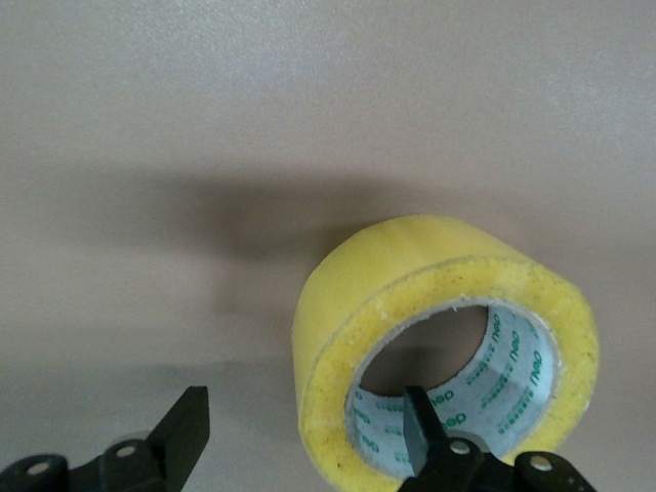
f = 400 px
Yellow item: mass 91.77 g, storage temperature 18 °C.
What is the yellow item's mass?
The yellow item's mass is 91.77 g.
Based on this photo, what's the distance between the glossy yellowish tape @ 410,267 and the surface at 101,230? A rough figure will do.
The distance from the glossy yellowish tape @ 410,267 to the surface at 101,230 is 11 centimeters.
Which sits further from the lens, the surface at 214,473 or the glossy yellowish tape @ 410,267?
Depth comparison of the glossy yellowish tape @ 410,267 and the surface at 214,473: the farther is the surface at 214,473.
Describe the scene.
A yellow roll of tape sits on a plain, pale greyish surface, with green lettering on the white inside of its core. Two black gripper fingers reach in from the bottom edge, one of them overlapping the roll. Soft shadows fall across the surface.
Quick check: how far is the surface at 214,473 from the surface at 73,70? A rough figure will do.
Taking depth into account, the surface at 214,473 and the surface at 73,70 are 17 centimeters apart.
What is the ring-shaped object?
A roll of tape
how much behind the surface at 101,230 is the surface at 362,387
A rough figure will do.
From the camera, the surface at 362,387 is more distant than the surface at 101,230 by 4 centimeters.
